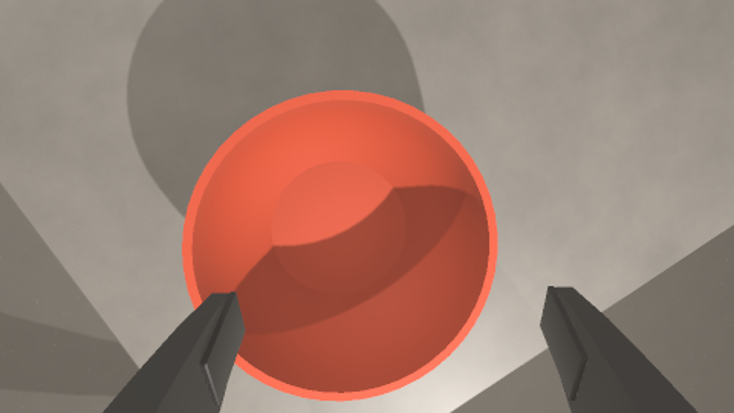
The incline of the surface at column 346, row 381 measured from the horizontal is 86°.
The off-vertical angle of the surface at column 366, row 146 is 36°.
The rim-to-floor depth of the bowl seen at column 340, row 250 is 0.078 meters.
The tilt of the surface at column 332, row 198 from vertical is 90°.
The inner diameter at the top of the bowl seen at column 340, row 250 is 0.156 meters.
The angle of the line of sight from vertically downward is 8°.
